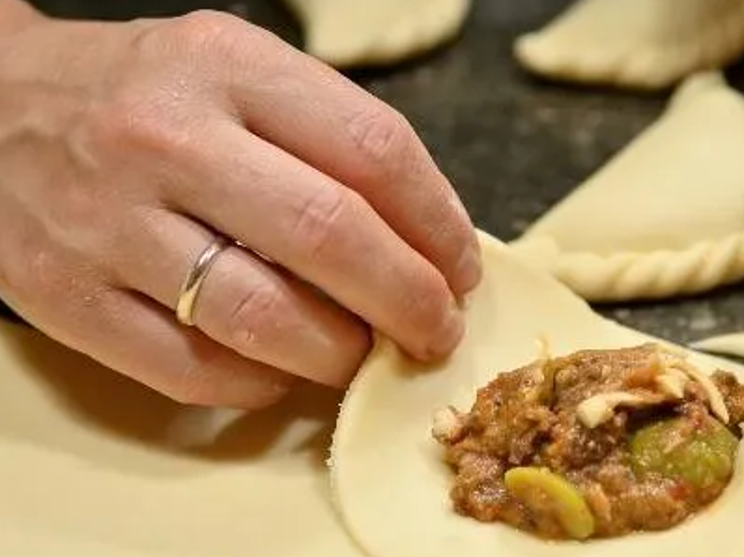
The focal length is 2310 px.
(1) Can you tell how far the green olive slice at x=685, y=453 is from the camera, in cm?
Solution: I'd say 50.2 cm.
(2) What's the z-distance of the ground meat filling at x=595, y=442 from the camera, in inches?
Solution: Close to 19.8 in.
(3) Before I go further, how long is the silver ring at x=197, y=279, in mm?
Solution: 21 mm end to end.
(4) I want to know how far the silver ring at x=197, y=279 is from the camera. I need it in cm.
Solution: Looks like 50.9 cm.
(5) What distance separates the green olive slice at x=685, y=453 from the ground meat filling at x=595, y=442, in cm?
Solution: Best guess: 2.0 cm.
